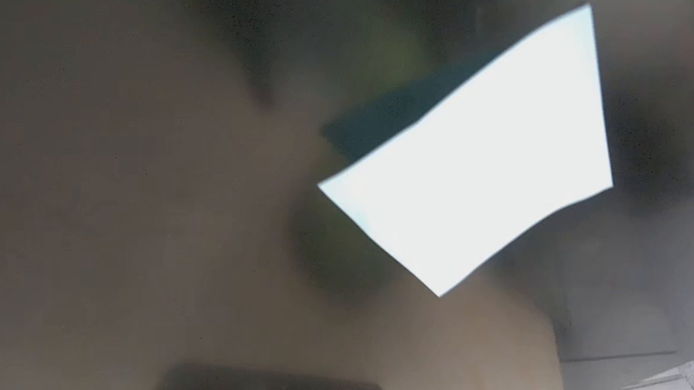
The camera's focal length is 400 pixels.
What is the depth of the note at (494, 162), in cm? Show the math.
True size ≈ 8.8 cm
Edge pixels: (377, 243), (600, 89)
Size in the image = sqrt((600 - 377)^2 + (243 - 89)^2) = 271 px
Distance = focal length * true size / size in the image = 400 * 8.8 / 271 = 13.0 cm
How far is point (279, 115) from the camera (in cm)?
10.5
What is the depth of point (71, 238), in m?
0.129
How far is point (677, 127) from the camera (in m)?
0.129
